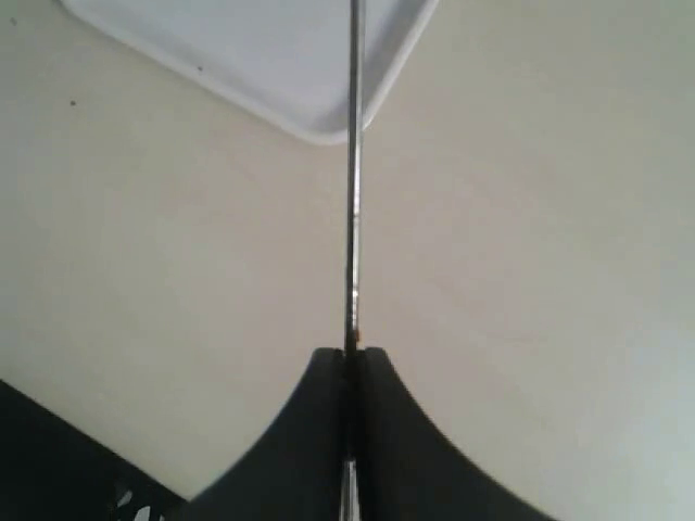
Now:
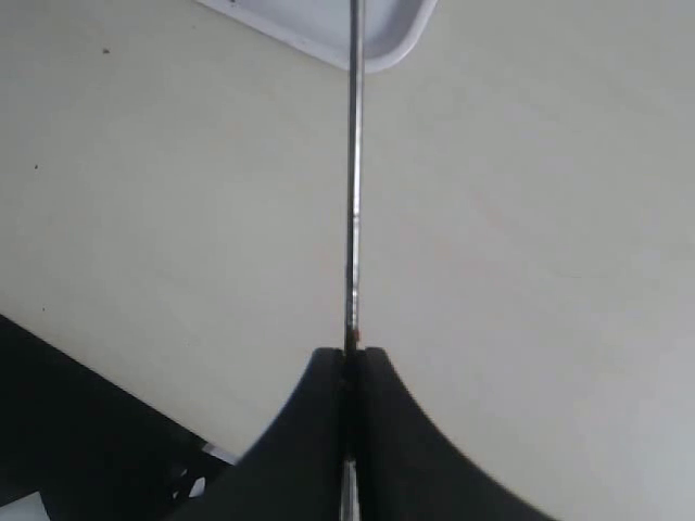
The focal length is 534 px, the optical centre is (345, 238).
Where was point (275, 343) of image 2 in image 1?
[222, 387]
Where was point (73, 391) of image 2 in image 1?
[22, 421]
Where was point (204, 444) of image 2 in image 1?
[148, 477]
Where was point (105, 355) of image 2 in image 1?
[56, 390]
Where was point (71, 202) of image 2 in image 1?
[30, 243]
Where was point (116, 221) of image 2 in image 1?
[75, 264]
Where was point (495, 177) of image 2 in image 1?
[434, 246]
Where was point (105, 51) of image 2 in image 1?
[72, 103]
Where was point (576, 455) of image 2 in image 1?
hidden
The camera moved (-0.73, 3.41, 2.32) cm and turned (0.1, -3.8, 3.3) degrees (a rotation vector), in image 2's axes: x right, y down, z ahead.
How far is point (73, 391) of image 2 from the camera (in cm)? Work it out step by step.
Match in image 1: (22, 421)
Lens distortion: small
Corrected for the turn = (22, 421) rotated by (-0.1, 3.8, -3.3) degrees = (79, 432)
Parallax in y = 432 - 391 = 41 px
Pixels from centre = 432 - 238 = 194 px
Depth = (focal length * move down - pixels from centre * move ahead) / parallax = (534 * 3.41 - 194 * 2.32) / 41 = (1820.94 - 450.08) / 41 = 1370.86 / 41 = 33.4 cm
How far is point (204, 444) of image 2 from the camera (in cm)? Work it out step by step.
Match in image 1: (148, 477)
Lens distortion: small
Corrected for the turn = (148, 477) rotated by (-0.1, 3.8, -3.3) degrees = (201, 483)
Parallax in y = 483 - 444 = 39 px
Pixels from centre = 483 - 238 = 245 px
Depth = (focal length * move down - pixels from centre * move ahead) / parallax = (534 * 3.41 - 245 * 2.32) / 39 = (1820.94 - 568.4) / 39 = 1252.54 / 39 = 32.1 cm
